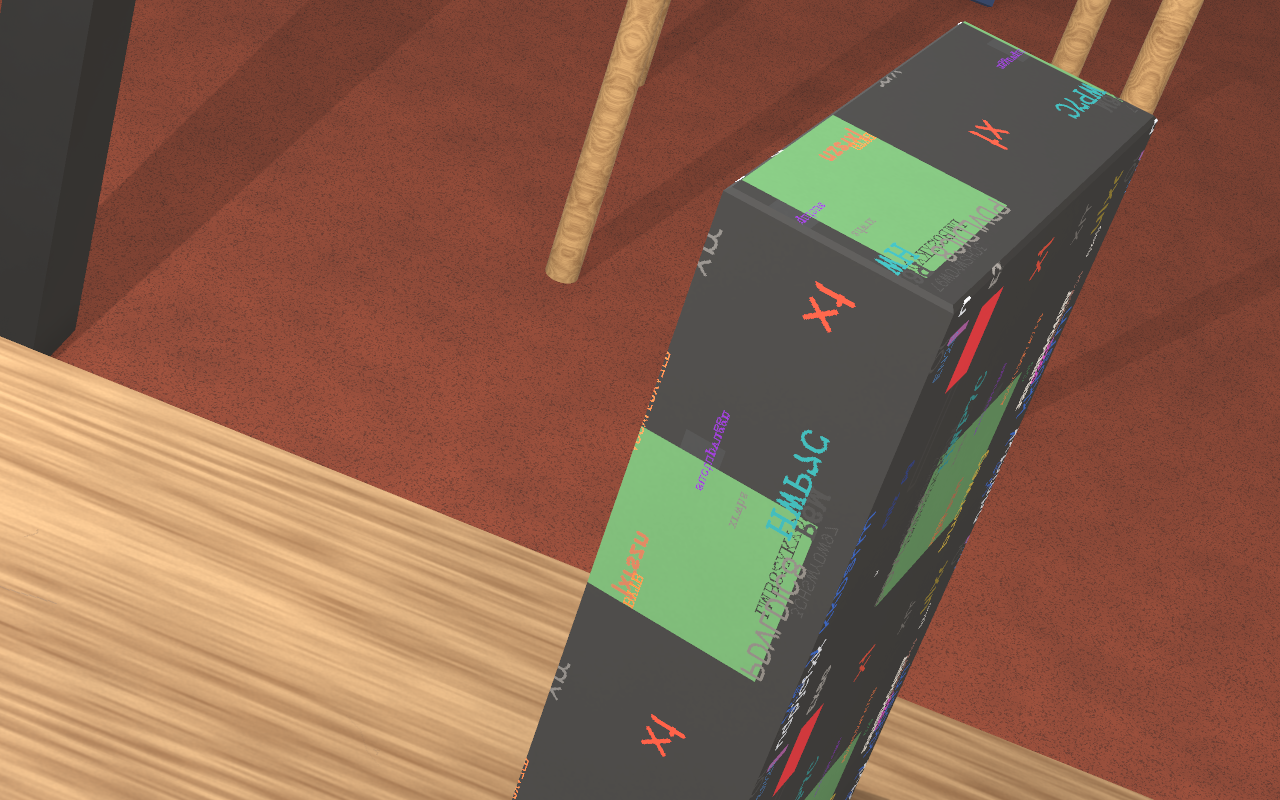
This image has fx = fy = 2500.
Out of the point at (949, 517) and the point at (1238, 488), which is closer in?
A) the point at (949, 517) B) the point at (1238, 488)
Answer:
A
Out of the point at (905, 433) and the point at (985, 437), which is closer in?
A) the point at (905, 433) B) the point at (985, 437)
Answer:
A
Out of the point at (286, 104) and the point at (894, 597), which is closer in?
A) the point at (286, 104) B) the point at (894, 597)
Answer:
B
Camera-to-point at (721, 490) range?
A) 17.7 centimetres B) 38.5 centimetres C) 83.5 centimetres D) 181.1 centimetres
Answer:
B
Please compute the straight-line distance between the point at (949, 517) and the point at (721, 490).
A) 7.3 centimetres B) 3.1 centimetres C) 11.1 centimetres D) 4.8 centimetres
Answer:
A
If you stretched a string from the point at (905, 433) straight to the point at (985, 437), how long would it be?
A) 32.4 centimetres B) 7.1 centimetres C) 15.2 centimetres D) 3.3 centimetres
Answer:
B
